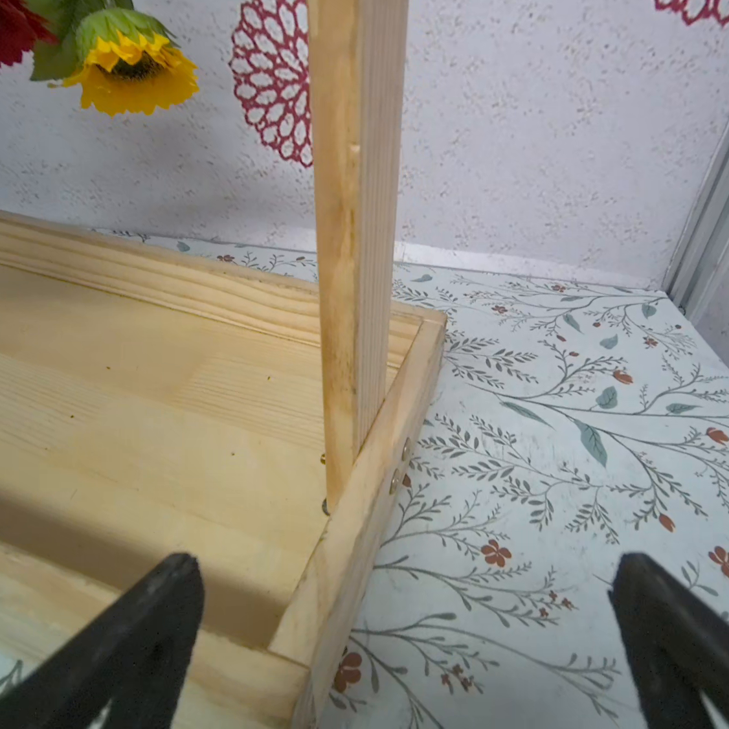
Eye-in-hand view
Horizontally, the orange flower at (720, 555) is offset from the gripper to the right.
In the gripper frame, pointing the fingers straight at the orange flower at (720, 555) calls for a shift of 17.8 centimeters right and 12.9 centimeters down.
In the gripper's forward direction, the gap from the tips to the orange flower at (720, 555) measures 10.8 centimeters.
